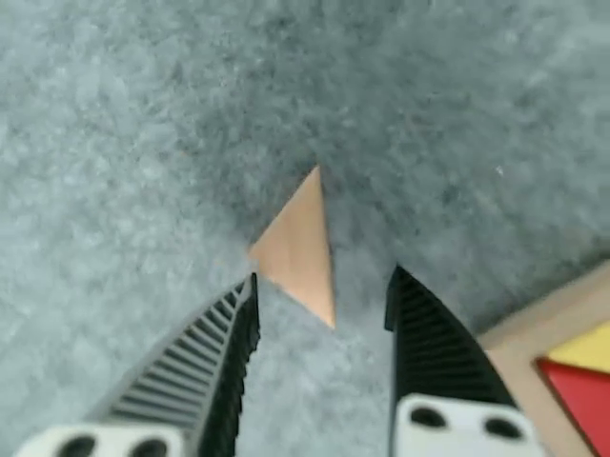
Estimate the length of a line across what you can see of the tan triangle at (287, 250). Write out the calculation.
True span ≈ 2.7 cm
Edge pixels: (248, 255), (329, 246)
Apparent span = √((329 − 248)² + (255 − 246)²) = 81 px
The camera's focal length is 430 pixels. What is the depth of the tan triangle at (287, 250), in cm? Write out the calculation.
Distance = focal length × true span ÷ apparent span = 430 × 2.7 ÷ 81 = 14.3 cm
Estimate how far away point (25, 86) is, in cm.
14.2
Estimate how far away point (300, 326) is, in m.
0.14
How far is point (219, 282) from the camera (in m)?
0.14
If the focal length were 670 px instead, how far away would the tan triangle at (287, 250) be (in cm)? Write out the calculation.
Distance = focal length × true span ÷ apparent span = 670 × 2.7 ÷ 81 = 22.3 cm
